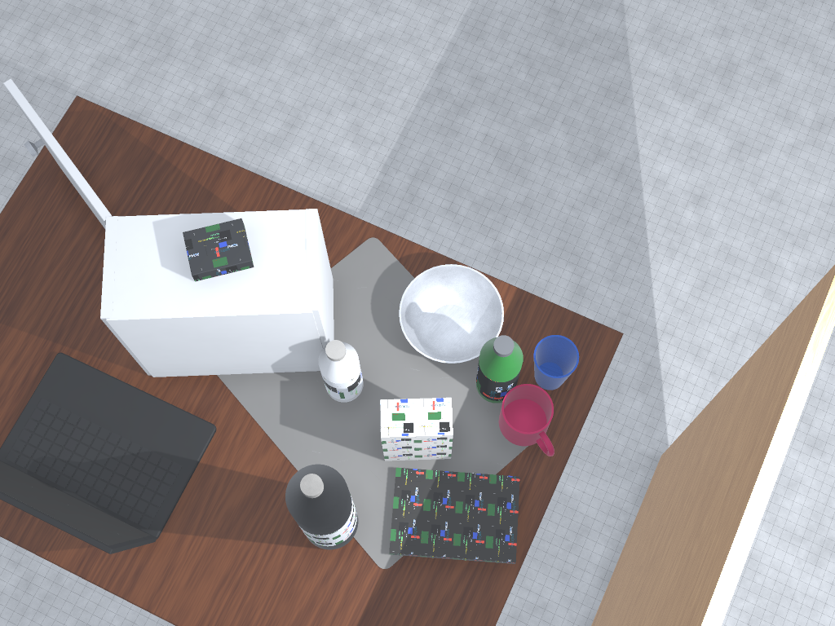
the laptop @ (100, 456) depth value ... 6 ft
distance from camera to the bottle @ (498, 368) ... 6 ft
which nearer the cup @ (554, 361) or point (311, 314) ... Point (311, 314)
